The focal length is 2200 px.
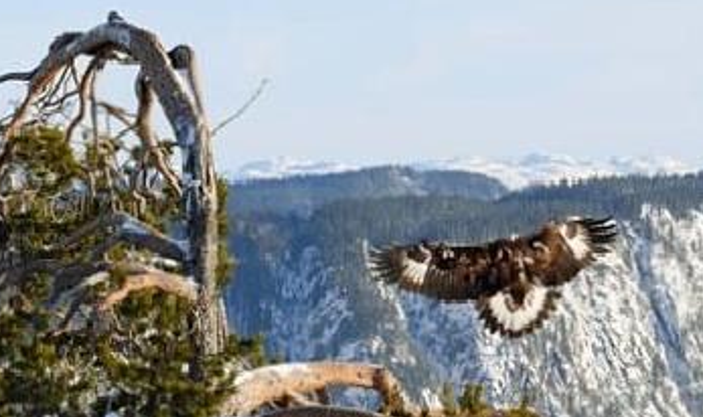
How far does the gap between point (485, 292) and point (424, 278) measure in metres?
0.84

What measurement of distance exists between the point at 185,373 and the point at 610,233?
16.3 ft

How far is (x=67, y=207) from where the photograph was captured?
65.8ft

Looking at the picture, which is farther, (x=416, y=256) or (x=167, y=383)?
(x=416, y=256)

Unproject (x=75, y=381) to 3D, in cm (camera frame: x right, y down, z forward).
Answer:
(-223, 140, 1769)

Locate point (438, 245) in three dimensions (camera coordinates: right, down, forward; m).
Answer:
(0.76, 0.33, 19.17)

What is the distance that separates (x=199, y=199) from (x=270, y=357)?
3.23m

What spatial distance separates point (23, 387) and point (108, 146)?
3275mm

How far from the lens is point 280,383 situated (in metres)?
17.1

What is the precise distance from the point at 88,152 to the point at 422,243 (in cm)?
308

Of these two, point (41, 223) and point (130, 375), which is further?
point (41, 223)

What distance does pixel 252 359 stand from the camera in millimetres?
18266

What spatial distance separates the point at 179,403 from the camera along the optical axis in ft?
53.0

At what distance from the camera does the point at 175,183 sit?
18723 mm

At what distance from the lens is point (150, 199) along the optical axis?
19.7m

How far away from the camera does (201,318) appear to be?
17223 mm

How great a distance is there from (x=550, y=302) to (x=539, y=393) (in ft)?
11.1

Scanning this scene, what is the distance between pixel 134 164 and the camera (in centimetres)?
1965

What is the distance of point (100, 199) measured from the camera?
65.7ft

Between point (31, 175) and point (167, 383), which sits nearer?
point (167, 383)

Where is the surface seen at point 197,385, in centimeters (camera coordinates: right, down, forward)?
(-114, 132, 1627)
